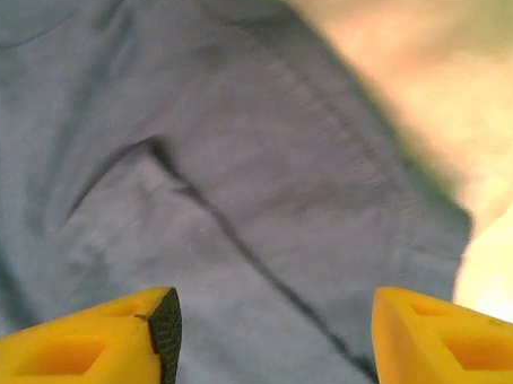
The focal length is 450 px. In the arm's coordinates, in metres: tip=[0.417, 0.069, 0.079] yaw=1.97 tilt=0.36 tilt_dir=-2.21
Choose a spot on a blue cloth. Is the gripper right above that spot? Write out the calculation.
Blue cloth: at (132, 124)
Where the gripper would land: (309, 212)
Offset right in the picture ≈ -0.066 m
Offset up in the picture ≈ 0.031 m
Picture right, in the arm's axes = (cos(yaw), sin(yaw)) = (cos(1.97), sin(1.97)) = (-0.389, 0.921)
Picture up, in the arm's axes = (-sin(yaw), cos(yaw)) = (-0.921, -0.389)
Move = offset right * picture right + offset up * picture up = -0.066 * (-0.389, 0.921) + 0.031 * (-0.921, -0.389) = (-0.003, -0.073) m
Goal = tip + move = (0.417, 0.069) + (-0.003, -0.073) = (0.414, -0.004) m
Length of the move = sqrt((-0.003)^2 + (-0.073)^2) = 0.073 m
Lined up (within 0.02 m)? 0.073 >= 0.02, so no
